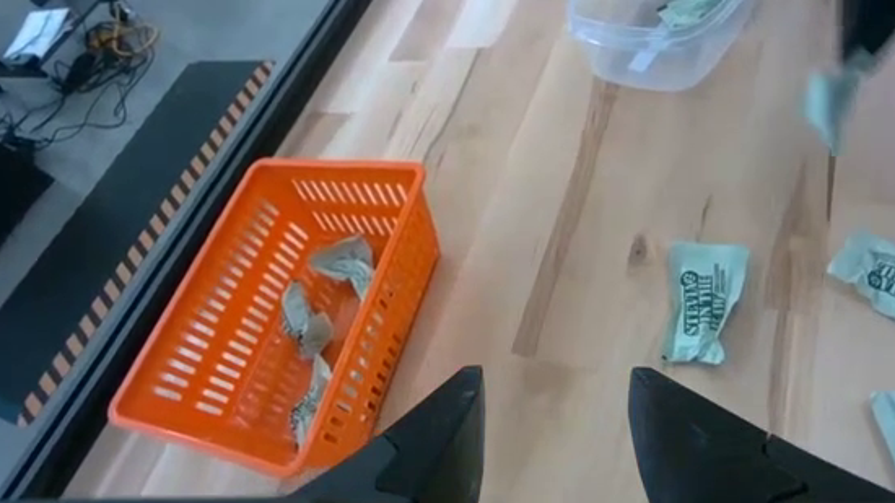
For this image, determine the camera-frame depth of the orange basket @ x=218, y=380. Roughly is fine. 0.28 m
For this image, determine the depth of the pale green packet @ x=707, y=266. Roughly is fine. 0.25 m
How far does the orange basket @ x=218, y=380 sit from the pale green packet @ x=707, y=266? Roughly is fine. 0.25 m
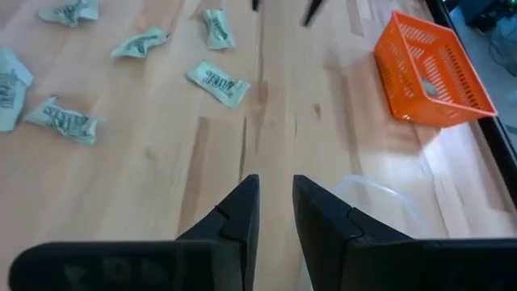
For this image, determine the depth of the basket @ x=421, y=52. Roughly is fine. 0.40 m
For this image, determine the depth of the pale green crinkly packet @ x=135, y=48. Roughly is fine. 0.25 m
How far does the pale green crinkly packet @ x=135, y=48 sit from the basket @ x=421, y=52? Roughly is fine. 0.40 m
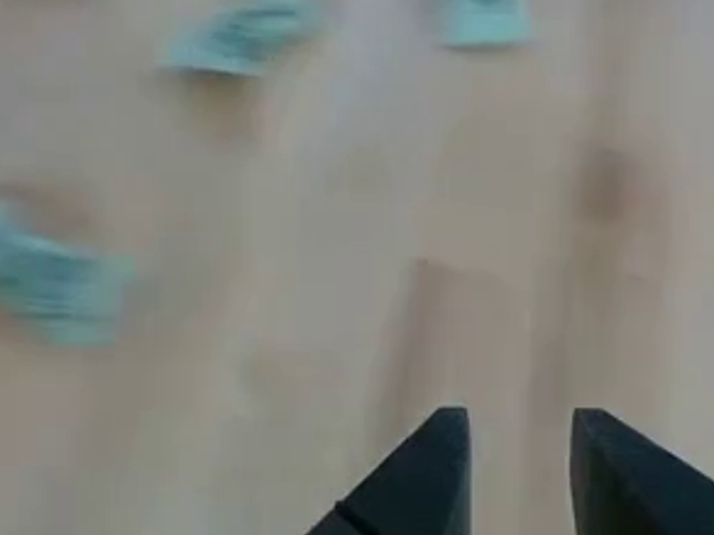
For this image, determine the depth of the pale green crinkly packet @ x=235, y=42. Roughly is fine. 0.25 m
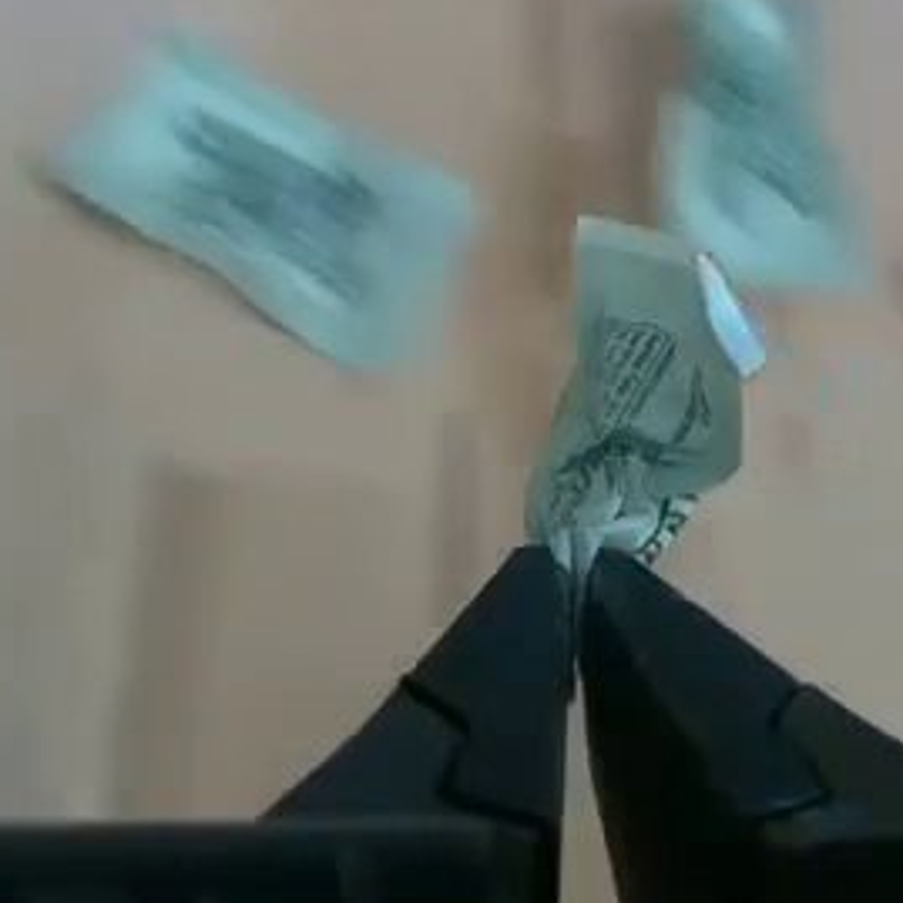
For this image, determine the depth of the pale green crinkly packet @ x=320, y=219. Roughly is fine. 0.17 m
